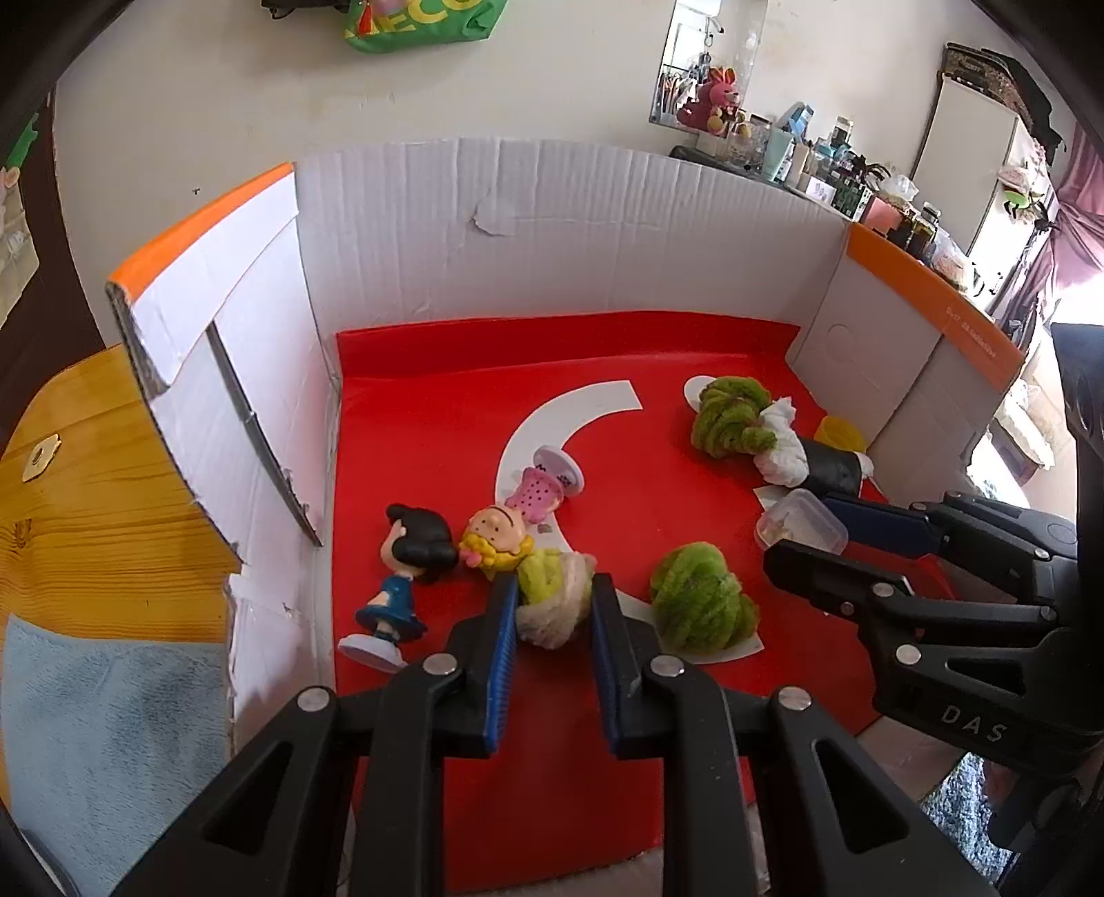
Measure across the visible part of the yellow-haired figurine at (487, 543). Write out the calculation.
Physical span ≈ 2.1 cm
Endpoints: (459, 555), (525, 528)
Apparent span = √((525 - 459)² + (555 - 528)²) = 71 px
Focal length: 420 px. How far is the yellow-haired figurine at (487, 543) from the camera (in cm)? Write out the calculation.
Distance from the camera = focal length × physical span / apparent span = 420 × 2.1 / 71 = 12.4 cm
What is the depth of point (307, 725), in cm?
5.7
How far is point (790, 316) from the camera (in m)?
0.213
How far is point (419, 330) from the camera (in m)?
0.169
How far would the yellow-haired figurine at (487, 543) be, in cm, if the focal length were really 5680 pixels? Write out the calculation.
Distance from the camera = focal length × physical span / apparent span = 5680 × 2.1 / 71 = 168.0 cm
